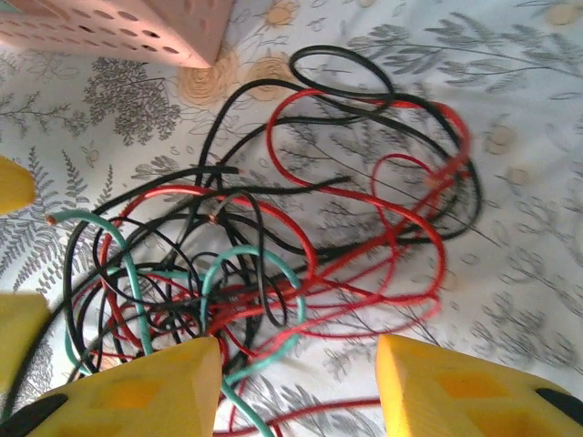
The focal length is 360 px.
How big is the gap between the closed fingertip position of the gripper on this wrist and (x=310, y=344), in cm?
8.4

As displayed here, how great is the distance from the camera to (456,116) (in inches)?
6.48

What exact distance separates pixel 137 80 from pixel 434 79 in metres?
0.177

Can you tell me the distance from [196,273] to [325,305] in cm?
6.9

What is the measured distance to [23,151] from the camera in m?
0.248

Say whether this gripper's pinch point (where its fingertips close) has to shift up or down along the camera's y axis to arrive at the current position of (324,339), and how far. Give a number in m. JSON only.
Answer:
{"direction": "down", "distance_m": 0.023}

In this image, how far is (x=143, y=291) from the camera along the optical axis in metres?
0.197

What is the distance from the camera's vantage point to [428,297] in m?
0.158

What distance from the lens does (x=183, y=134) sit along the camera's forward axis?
0.209 metres

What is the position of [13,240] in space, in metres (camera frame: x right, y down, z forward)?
(-0.192, 0.015, 0.240)

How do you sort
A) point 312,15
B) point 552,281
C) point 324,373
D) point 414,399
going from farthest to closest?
point 312,15
point 324,373
point 552,281
point 414,399

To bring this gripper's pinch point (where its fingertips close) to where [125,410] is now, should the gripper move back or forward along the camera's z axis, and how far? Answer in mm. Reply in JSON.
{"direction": "back", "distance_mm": 34}

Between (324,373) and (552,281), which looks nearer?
(552,281)

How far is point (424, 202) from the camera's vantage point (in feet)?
0.529

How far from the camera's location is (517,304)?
0.149m

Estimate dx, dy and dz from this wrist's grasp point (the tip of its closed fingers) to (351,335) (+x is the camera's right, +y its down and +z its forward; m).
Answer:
(0.026, 0.020, 0.074)

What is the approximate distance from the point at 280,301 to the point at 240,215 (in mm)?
52

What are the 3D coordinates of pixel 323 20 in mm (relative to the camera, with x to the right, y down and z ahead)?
(16, -107, 191)

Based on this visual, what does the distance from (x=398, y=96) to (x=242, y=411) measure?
0.546ft

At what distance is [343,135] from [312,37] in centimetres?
5.9

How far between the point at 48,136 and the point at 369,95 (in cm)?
21.6

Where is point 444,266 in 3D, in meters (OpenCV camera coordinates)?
(0.067, 0.021, 0.157)

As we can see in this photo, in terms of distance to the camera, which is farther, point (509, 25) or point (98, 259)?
point (98, 259)

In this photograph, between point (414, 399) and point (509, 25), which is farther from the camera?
point (509, 25)

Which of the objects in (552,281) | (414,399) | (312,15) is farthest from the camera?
(312,15)

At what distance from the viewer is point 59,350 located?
21.7cm

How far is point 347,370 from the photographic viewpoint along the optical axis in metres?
0.166
